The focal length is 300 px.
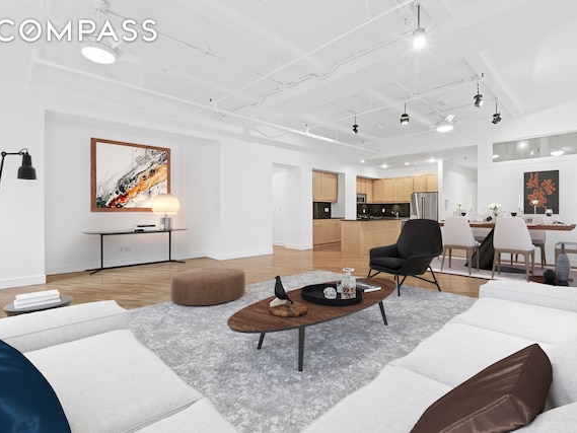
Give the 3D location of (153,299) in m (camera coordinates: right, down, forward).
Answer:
(-1.71, 1.06, 3.91)

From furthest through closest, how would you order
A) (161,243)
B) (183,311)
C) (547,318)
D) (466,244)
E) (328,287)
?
(161,243) > (466,244) > (183,311) > (328,287) > (547,318)

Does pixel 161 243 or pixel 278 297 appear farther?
pixel 161 243

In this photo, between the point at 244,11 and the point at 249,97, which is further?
the point at 249,97

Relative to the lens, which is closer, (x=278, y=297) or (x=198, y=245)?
(x=278, y=297)

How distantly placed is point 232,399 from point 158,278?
3779 mm

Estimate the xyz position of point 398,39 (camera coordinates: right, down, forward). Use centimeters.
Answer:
(126, -204, 342)

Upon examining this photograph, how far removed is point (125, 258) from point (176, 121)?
299 cm

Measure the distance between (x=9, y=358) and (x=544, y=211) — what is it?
8.31 meters

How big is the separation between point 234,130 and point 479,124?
5736 mm

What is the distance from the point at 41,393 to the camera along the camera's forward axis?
0.90 meters

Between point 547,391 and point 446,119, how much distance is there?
568 centimetres

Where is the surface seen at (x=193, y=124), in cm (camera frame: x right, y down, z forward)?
(-195, -189, 627)

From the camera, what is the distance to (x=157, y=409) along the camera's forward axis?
43.5 inches

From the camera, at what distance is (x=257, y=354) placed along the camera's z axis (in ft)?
7.79

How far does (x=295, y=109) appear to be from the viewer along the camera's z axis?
5.63 m

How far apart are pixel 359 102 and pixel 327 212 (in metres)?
4.78

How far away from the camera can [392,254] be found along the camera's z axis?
4435mm

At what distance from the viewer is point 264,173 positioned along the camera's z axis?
301 inches

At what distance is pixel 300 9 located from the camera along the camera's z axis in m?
3.21

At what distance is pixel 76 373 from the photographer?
1.30m

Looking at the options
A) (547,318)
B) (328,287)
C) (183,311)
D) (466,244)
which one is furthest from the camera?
(466,244)

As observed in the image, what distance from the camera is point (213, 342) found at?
260 centimetres
